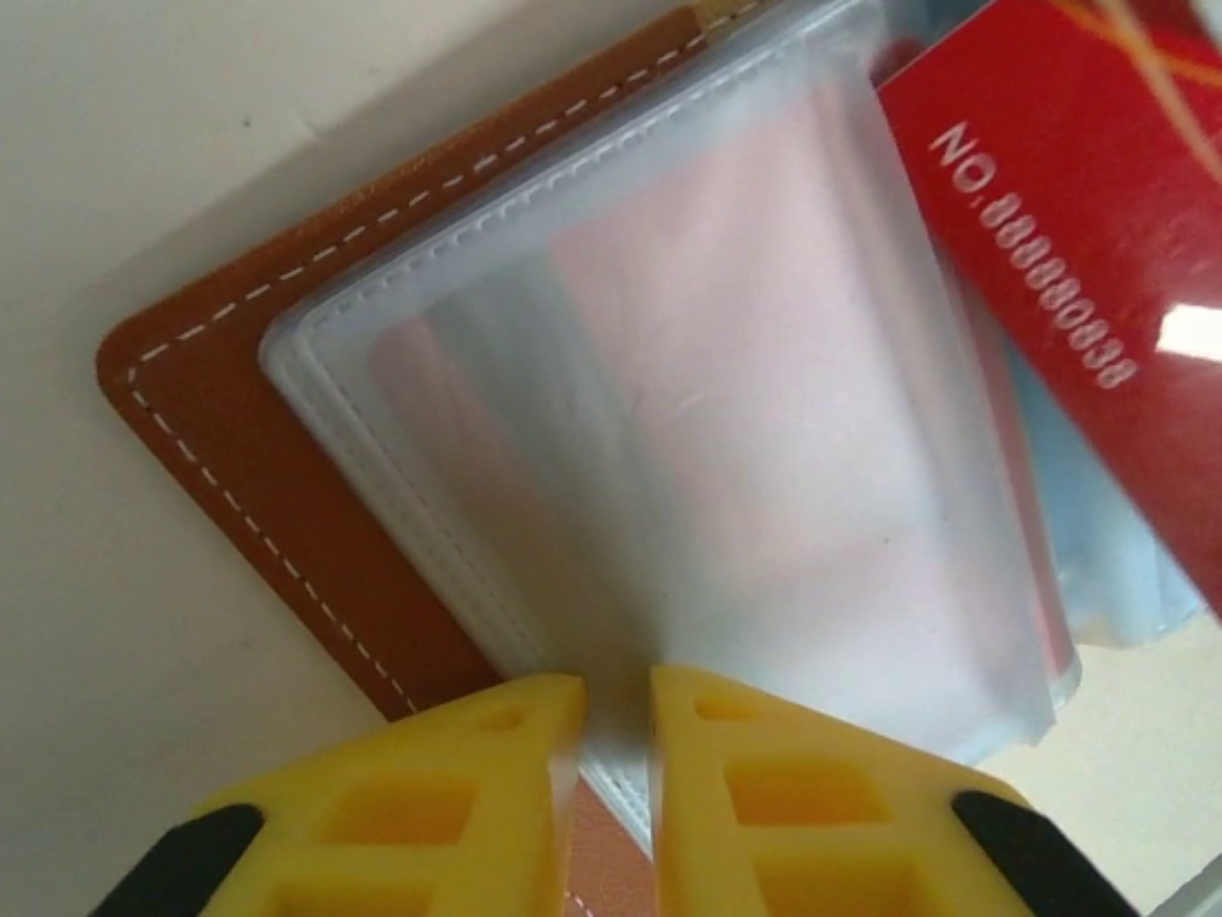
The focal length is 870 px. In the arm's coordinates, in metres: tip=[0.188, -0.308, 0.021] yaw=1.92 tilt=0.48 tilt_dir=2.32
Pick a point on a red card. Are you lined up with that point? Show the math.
Red card: at (1121, 165)
Where the gripper would land: (604, 708)
Gap right in the image ~ 0.040 m
Gap up in the image ~ 0.056 m
Image right, in the arm's axes = (cos(yaw), sin(yaw)) = (cos(1.92), sin(1.92)) = (-0.342, 0.940)
Image up, in the arm's axes = (-sin(yaw), cos(yaw)) = (-0.940, -0.342)
Move = gap right * image right + gap up * image up = 0.040 * (-0.342, 0.940) + 0.056 * (-0.940, -0.342) = (-0.066, 0.018) m
Target = tip + move = (0.188, -0.308) + (-0.066, 0.018) = (0.122, -0.290) m
Length of the move = sqrt((-0.066)**2 + 0.018**2) = 0.068 m
Lined up (within 0.02 m)? 0.068 >= 0.02, so no
